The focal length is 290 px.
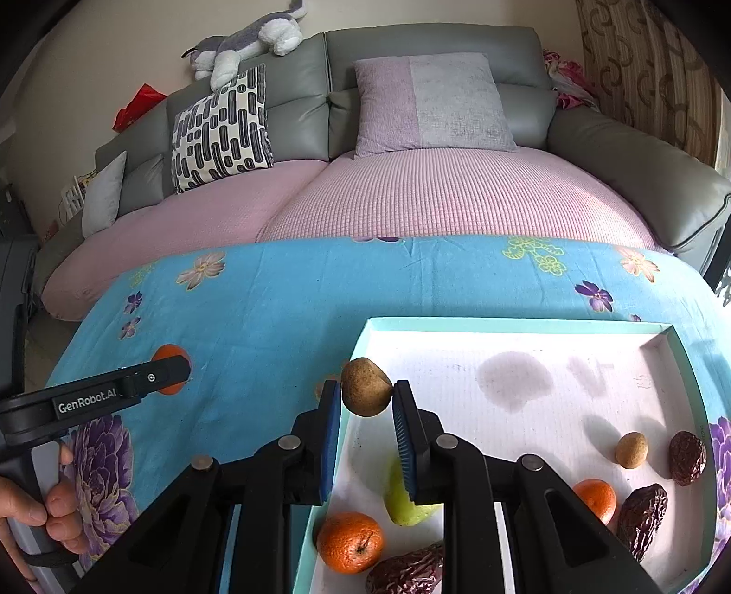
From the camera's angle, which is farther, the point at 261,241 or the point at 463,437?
the point at 261,241

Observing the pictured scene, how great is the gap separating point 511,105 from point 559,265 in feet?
2.326

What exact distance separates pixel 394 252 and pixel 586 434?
263 mm

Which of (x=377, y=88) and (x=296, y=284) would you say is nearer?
(x=296, y=284)

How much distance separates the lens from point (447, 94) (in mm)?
559

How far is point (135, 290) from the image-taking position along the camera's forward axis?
1.187 feet

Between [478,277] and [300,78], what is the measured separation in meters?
0.974

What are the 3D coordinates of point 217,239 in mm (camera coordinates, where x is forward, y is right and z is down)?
(479, -278, -113)

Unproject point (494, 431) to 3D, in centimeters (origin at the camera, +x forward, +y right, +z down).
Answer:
(15.7, 8.5, 8.6)

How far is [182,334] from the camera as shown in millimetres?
275

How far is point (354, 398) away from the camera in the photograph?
4.57 inches

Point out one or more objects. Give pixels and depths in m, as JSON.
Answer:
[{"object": "brown fruit", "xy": [366, 386], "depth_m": 0.116}, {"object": "tray", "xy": [503, 327], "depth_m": 0.192}]

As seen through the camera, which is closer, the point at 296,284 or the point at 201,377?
the point at 201,377

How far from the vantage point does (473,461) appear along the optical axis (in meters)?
0.066

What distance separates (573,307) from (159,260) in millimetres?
617

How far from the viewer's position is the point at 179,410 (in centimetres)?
20.3

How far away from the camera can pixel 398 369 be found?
0.675ft

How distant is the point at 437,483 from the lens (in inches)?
2.55
